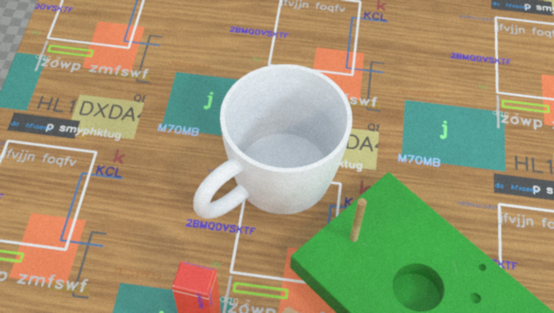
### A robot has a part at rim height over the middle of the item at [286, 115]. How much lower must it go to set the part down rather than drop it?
64 millimetres

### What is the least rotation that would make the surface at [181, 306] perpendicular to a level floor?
0 degrees

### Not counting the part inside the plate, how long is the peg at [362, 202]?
47 millimetres

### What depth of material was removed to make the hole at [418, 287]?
15 millimetres

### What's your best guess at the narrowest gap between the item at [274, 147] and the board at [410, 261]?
18 millimetres

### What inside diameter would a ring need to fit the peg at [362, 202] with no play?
5 millimetres

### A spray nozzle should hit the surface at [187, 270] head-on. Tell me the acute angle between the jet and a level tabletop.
90 degrees

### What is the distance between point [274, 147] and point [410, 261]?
126 millimetres

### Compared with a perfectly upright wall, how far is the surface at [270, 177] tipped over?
3 degrees

